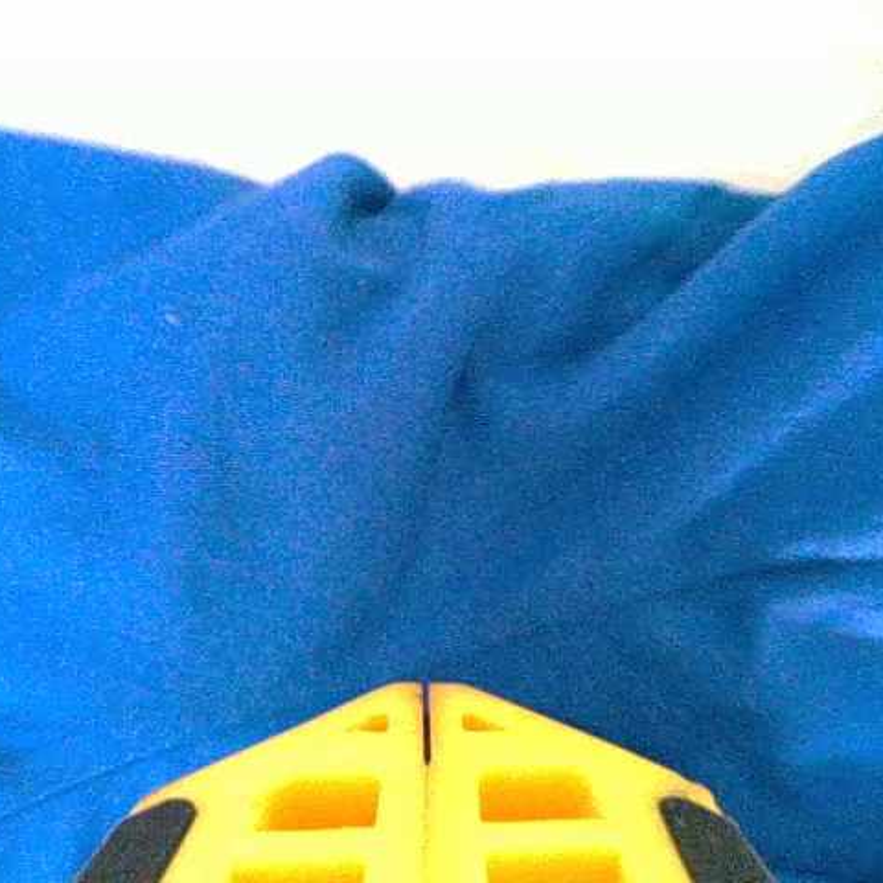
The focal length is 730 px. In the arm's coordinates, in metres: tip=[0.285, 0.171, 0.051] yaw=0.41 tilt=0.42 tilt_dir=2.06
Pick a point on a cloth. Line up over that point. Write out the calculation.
Cloth: pixel (208, 455)
Going straight down, the gripper lands at: (425, 658)
Offset right in the image ≈ -0.033 m
Offset up in the image ≈ 0.034 m
Image right, in the arm's axes = (cos(yaw), sin(yaw)) = (cos(0.41), sin(0.41)) = (0.917, 0.399)
Image up, in the arm's axes = (-sin(yaw), cos(yaw)) = (-0.399, 0.917)
Move = offset right × image right + offset up × image up = -0.033 × (0.917, 0.399) + 0.034 × (-0.399, 0.917) = (-0.044, 0.018) m
Target = tip + move = (0.285, 0.171) + (-0.044, 0.018) = (0.241, 0.189) m
Length of the move = √((-0.044)² + 0.018²) = 0.048 m
Lined up already (within 0.02 m)? 0.048 ≥ 0.02, so no
